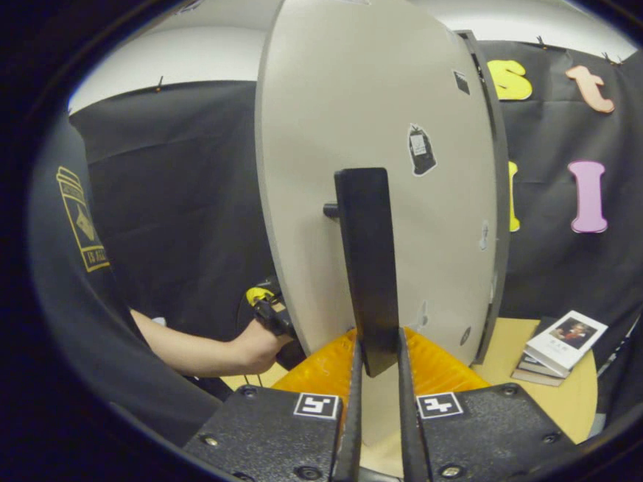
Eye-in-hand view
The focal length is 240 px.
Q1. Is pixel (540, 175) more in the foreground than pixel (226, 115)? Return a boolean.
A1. True

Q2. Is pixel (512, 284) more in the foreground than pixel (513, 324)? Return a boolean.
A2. False

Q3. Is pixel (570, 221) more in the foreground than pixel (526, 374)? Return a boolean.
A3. False

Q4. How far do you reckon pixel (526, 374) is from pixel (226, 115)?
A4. About 140.8 cm.

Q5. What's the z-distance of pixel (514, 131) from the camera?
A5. About 56.0 cm.

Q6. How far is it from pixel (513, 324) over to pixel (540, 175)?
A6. About 64.1 cm.

